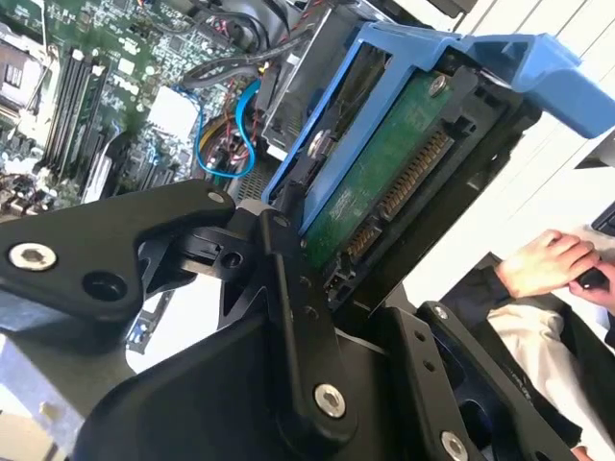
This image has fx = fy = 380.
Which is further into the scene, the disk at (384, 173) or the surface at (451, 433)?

The disk at (384, 173).

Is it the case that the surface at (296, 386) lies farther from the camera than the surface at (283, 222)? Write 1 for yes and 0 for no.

0

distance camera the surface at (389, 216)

10.3 centimeters.

